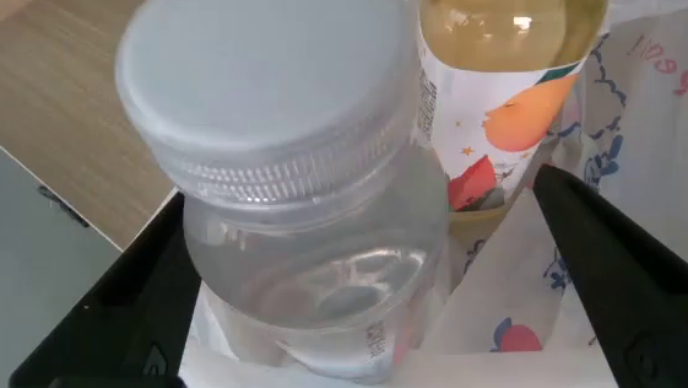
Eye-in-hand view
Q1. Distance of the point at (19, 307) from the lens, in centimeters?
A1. 98.4 cm.

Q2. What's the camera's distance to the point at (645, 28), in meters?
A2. 0.237 m.

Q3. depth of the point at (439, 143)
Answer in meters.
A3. 0.187 m.

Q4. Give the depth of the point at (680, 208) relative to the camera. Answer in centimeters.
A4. 18.2 cm.

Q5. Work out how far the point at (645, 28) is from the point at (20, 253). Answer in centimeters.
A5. 137.8 cm.

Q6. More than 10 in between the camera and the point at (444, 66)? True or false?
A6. False.

